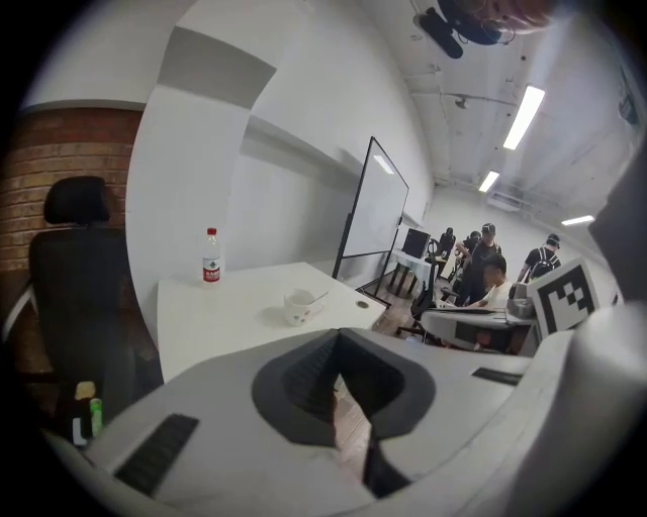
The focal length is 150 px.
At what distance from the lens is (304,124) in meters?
0.681

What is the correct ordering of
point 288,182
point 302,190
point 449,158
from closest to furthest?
point 288,182 → point 302,190 → point 449,158

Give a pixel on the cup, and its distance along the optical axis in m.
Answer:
[298, 309], 0.439 m

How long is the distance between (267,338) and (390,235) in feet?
5.646

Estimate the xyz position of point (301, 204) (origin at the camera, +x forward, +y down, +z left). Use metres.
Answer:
(1.048, -0.371, 0.184)

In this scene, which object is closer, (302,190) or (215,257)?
(215,257)

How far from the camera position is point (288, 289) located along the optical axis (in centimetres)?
66.0

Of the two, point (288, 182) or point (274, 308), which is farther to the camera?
point (288, 182)

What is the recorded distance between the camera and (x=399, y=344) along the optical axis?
0.078m

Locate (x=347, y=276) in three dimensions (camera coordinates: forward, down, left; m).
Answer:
(1.899, 0.251, -0.247)

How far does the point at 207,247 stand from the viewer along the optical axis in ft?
1.481

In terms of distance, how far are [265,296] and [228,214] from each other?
19.56 inches

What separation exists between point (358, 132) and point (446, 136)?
2370 millimetres

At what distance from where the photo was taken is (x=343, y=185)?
128.0 cm

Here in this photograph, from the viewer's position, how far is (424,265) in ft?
6.686

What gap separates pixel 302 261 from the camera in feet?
4.143

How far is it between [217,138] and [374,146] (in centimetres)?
95.2

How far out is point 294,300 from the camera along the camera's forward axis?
0.505 meters
